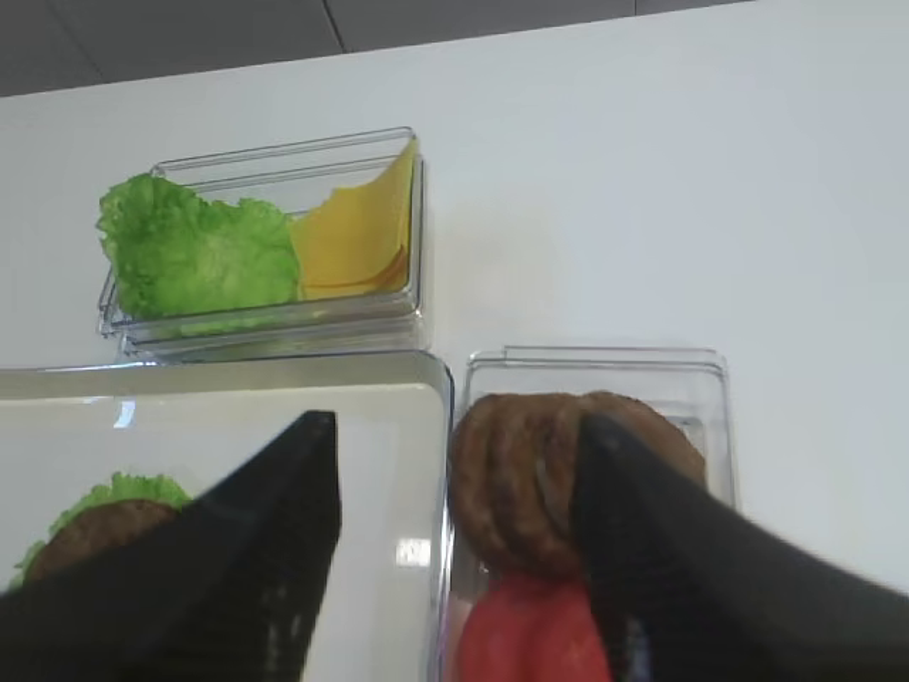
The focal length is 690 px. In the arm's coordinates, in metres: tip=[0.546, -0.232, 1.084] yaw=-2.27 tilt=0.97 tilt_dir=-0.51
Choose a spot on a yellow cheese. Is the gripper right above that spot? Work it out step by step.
Yellow cheese: pixel (355, 233)
Spot straight below the gripper: (595, 650)
Offset right in the picture ≈ -0.125 m
Offset up in the picture ≈ 0.246 m
Picture right, in the arm's axes = (cos(yaw), sin(yaw)) = (cos(-2.27), sin(-2.27)) = (-0.644, -0.765)
Picture up, in the arm's axes = (-sin(yaw), cos(yaw)) = (0.765, -0.644)
Move = offset right × picture right + offset up × picture up = -0.125 × (-0.644, -0.765) + 0.246 × (0.765, -0.644) = (0.269, -0.063) m
New position = tip + move = (0.546, -0.232) + (0.269, -0.063) = (0.815, -0.295) m
Distance to move = √(0.269² + (-0.063)²) = 0.276 m
Lined up (within 0.02 m)? 0.276 ≥ 0.02, so no
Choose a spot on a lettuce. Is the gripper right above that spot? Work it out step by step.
Lettuce: pixel (192, 249)
Spot straight below the gripper: (595, 650)
Offset right in the picture ≈ -0.242 m
Offset up in the picture ≈ 0.250 m
Picture right, in the arm's axes = (cos(yaw), sin(yaw)) = (cos(-2.27), sin(-2.27)) = (-0.644, -0.765)
Picture up, in the arm's axes = (-sin(yaw), cos(yaw)) = (0.765, -0.644)
Move = offset right × picture right + offset up × picture up = -0.242 × (-0.644, -0.765) + 0.250 × (0.765, -0.644) = (0.347, 0.024) m
New position = tip + move = (0.546, -0.232) + (0.347, 0.024) = (0.893, -0.208) m
Distance to move = √(0.347² + 0.024²) = 0.348 m
Lined up (within 0.02 m)? 0.348 ≥ 0.02, so no
